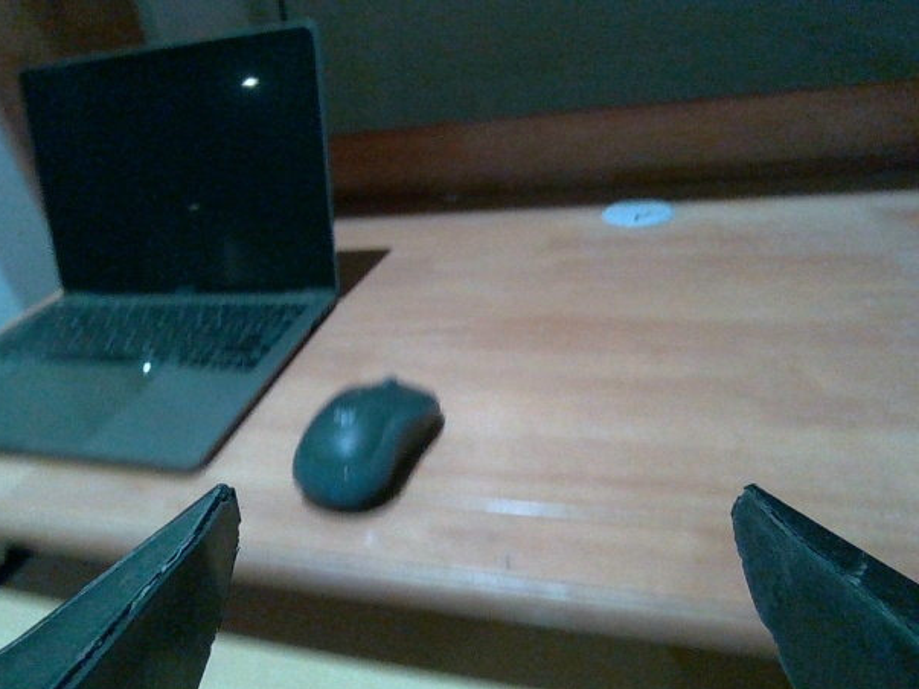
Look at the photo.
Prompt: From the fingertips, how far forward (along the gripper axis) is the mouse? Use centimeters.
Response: 15.9 cm ahead.

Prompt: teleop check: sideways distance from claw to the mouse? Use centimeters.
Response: Best guess: 4.4 cm to the left.

